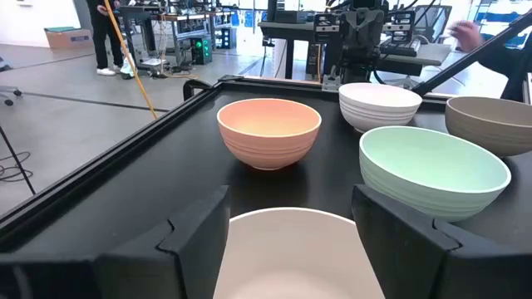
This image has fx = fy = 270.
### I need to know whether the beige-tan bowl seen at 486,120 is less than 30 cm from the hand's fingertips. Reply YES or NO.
NO

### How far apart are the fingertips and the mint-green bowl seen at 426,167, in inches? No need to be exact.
The mint-green bowl seen at 426,167 is located 12 in from the end effector's fingertips.

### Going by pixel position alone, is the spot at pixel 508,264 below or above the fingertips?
The spot at pixel 508,264 appears below the fingertips in the photo.

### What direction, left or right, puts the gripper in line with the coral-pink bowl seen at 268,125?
To grasp the coral-pink bowl seen at 268,125, the jaws have to slide left.

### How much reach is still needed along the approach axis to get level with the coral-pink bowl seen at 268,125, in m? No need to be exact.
Ignoring sideways offset, the coral-pink bowl seen at 268,125 is ahead of the fingertips along the gripper's pointing direction by 0.34 m.

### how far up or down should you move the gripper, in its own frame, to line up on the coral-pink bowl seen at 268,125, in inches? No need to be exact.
The TCP, moving up or down in the gripper frame to center on the coral-pink bowl seen at 268,125, needs to go 2 in down.

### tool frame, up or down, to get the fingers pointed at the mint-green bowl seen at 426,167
In the gripper frame, the vertical direction toward the mint-green bowl seen at 426,167 is down.

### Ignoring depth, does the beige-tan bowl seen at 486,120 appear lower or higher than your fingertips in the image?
In the image, the beige-tan bowl seen at 486,120 appears higher than the fingertips.

